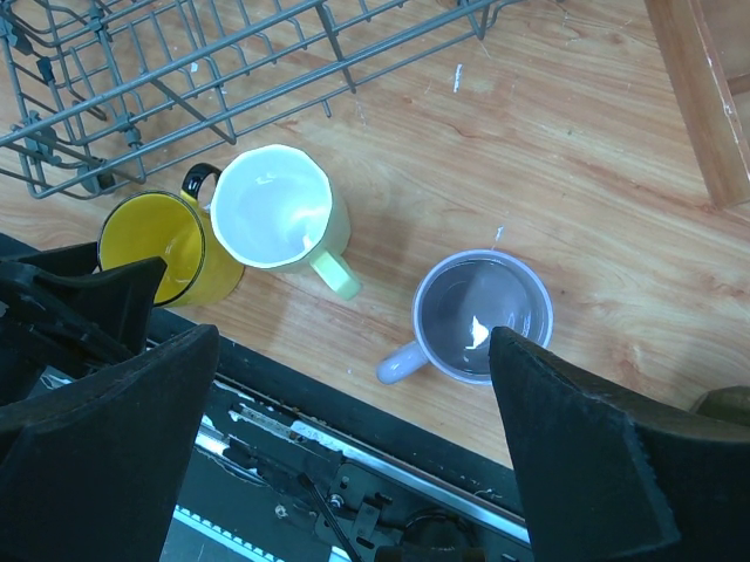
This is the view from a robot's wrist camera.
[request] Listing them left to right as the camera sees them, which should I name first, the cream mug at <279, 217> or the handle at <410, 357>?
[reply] The cream mug
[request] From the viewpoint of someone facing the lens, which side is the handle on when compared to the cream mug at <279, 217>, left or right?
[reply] Left
